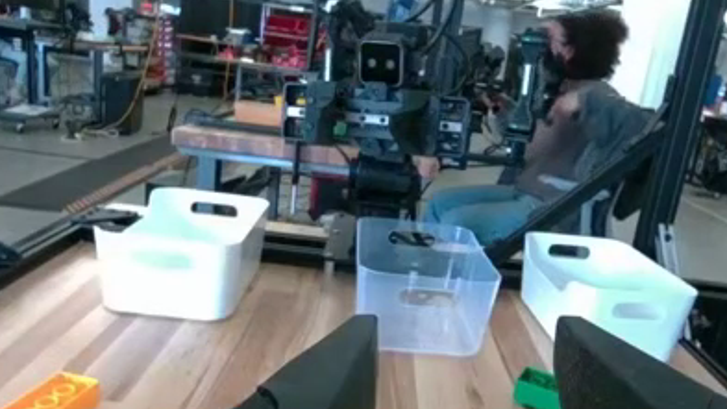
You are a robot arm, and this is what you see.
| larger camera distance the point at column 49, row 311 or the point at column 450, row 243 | the point at column 450, row 243 |
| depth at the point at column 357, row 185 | 29.6 in |
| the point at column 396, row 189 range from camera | 29.5 in |
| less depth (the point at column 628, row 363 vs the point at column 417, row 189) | the point at column 628, row 363 |
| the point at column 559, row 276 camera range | 28.4 in |
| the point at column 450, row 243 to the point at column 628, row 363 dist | 25.7 in |
